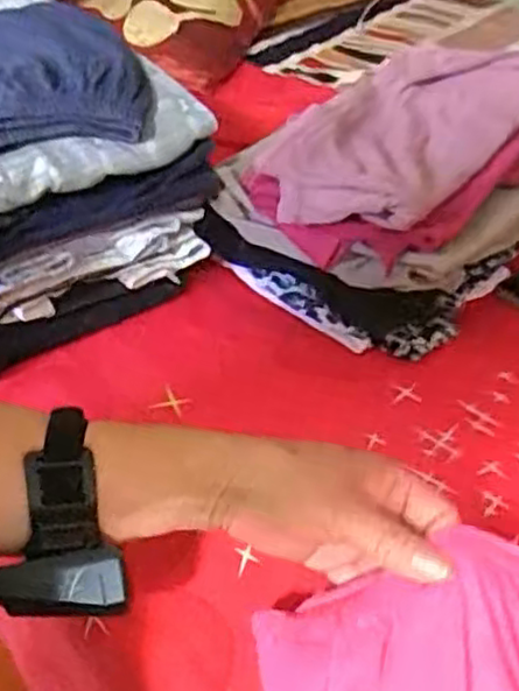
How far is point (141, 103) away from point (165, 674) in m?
0.408

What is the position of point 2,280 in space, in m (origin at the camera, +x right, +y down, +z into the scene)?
(-0.192, -0.049, 0.563)

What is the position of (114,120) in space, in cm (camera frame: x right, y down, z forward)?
(-10.6, -16.2, 56.5)

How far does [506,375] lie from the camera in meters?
0.666

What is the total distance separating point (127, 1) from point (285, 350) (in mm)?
662

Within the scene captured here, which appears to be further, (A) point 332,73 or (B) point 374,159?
(A) point 332,73

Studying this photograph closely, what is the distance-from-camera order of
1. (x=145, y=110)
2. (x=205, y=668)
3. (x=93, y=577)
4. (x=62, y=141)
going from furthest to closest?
(x=145, y=110)
(x=62, y=141)
(x=205, y=668)
(x=93, y=577)

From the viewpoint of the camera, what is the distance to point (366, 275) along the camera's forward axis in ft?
2.083

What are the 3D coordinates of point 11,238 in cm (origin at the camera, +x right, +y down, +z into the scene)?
(-17.9, -7.7, 54.3)

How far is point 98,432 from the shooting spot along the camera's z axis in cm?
41.9

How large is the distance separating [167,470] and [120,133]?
28.0 centimetres

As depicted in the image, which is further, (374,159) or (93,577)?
(374,159)

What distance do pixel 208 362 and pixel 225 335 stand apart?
0.111 ft

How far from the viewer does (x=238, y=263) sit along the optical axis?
71.4 centimetres

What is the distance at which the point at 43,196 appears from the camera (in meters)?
0.542

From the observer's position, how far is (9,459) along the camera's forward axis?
15.36 inches

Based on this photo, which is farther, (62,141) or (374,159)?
(374,159)

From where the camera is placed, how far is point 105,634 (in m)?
0.445

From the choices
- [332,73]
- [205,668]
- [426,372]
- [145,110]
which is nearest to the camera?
[205,668]

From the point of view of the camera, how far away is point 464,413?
63.1 centimetres

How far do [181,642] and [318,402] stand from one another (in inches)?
9.90

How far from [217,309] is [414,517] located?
336 millimetres

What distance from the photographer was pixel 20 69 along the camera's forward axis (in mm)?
551
